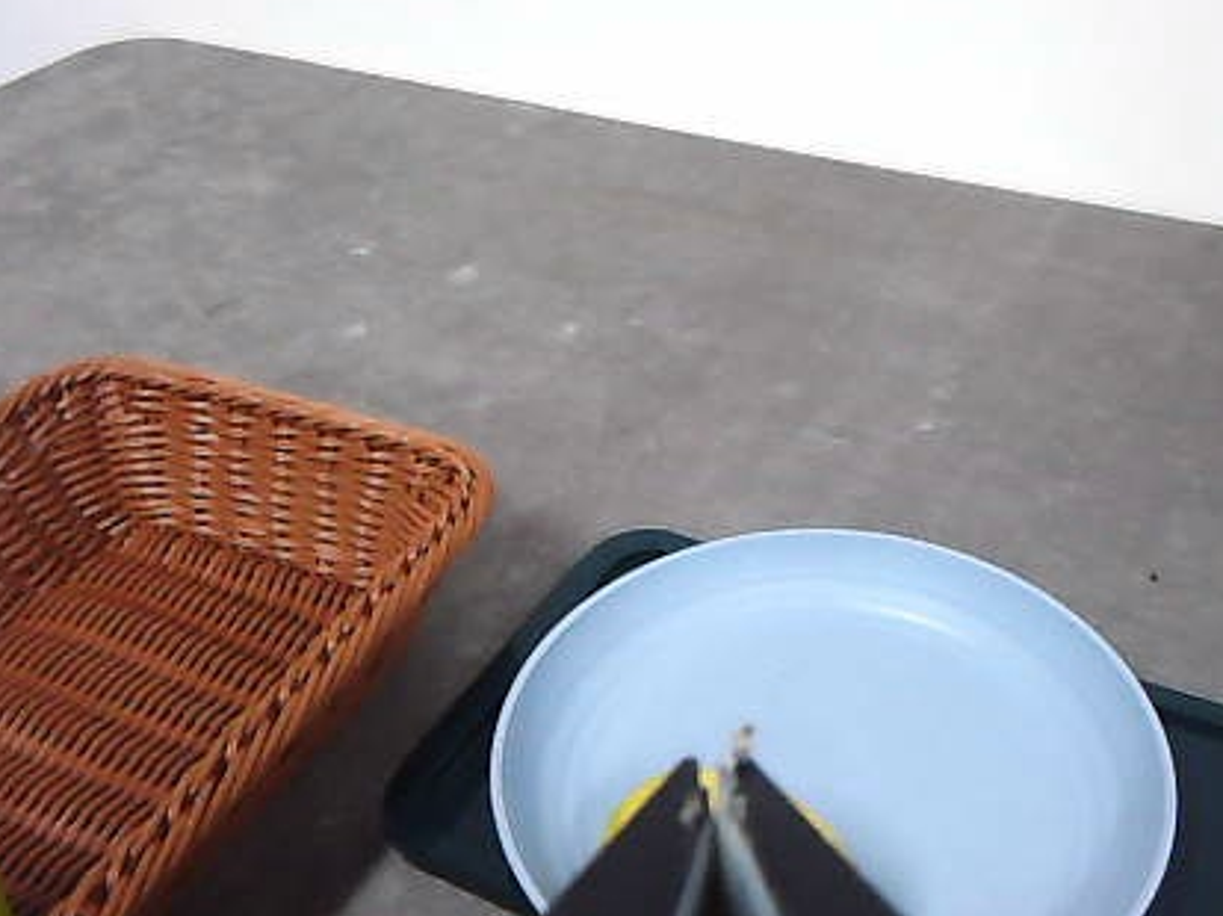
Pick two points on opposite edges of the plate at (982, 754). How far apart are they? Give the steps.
Real span ≈ 19.8 cm
Edge pixels: (514, 680), (1174, 816)
Apparent span = √((1174 − 514)² + (816 − 680)²) = 674 px
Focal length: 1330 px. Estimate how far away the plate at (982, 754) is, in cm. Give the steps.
Distance from the camera = focal length × real span ÷ apparent span = 1330 × 19.8 ÷ 674 = 39.1 cm
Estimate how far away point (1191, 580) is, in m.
0.493
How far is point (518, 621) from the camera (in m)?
0.486
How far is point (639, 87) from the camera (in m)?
0.812
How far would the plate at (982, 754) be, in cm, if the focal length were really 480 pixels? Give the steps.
Distance from the camera = focal length × real span ÷ apparent span = 480 × 19.8 ÷ 674 = 14.1 cm
